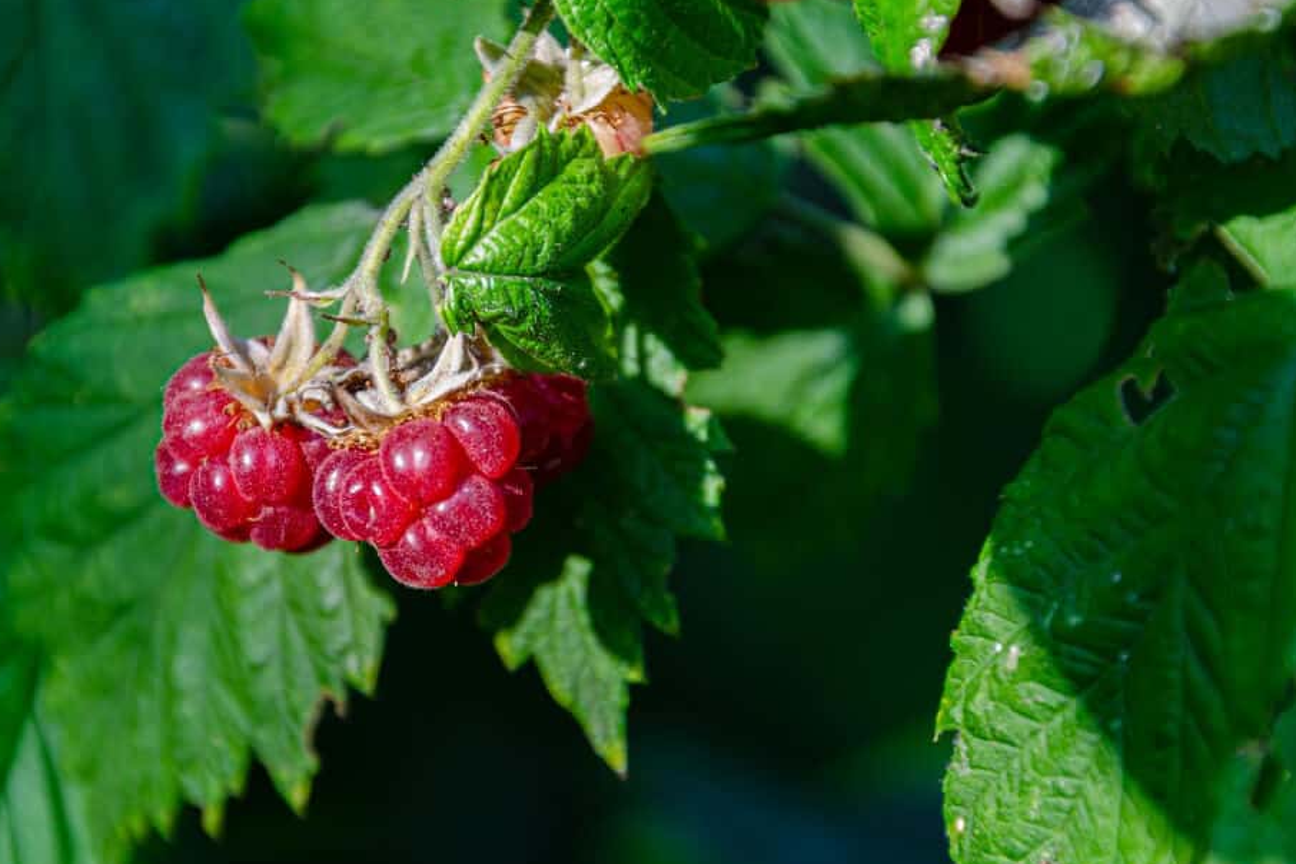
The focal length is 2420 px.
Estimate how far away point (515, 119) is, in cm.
16.9
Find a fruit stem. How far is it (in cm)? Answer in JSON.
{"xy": [428, 199], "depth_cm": 16.5}
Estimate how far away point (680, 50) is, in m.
0.16
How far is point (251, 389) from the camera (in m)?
0.17
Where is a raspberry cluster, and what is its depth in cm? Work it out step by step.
Location: (381, 479)
Endpoints: (155, 472), (574, 465)
Span in the image = √((574 - 155)² + (472 - 465)²) = 419 px
True span ≈ 2.9 cm
Depth = focal length × true span / span in the image = 2420 × 2.9 / 419 = 16.7 cm
